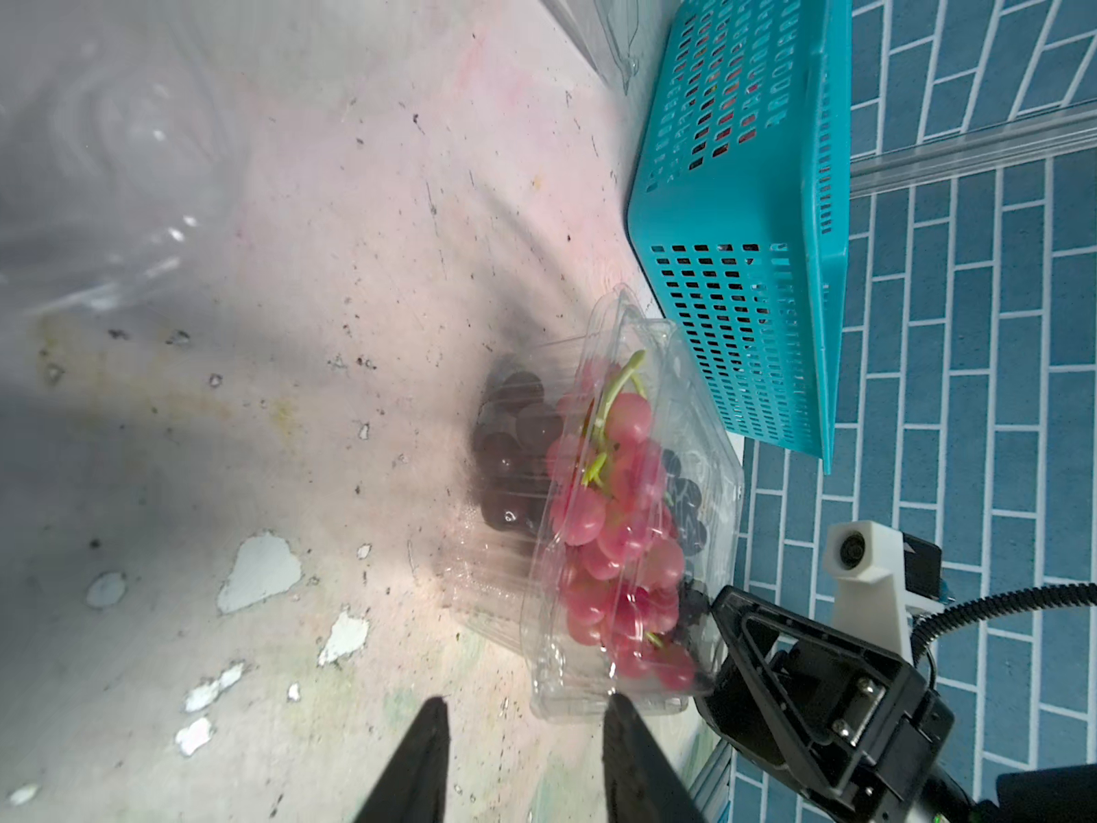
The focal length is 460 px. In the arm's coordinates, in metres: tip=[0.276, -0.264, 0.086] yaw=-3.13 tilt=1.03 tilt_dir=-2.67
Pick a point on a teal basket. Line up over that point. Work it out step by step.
Teal basket: at (740, 184)
Going straight down, the gripper lands at: (321, 611)
Gap right in the image ~ 0.182 m
Gap up in the image ~ 0.158 m
Image right, in the arm's axes = (cos(yaw), sin(yaw)) = (cos(-3.13), sin(-3.13)) = (-1.000, -0.012)
Image up, in the arm's axes = (-sin(yaw), cos(yaw)) = (0.012, -1.000)
Move = gap right * image right + gap up * image up = 0.182 * (-1.000, -0.012) + 0.158 * (0.012, -1.000) = (-0.180, -0.160) m
New position = tip + move = (0.276, -0.264) + (-0.180, -0.160) = (0.096, -0.424) m
Distance to move = sqrt((-0.180)**2 + (-0.160)**2) = 0.241 m
Lined up to begin with (within 0.02 m)? 0.241 >= 0.02, so no
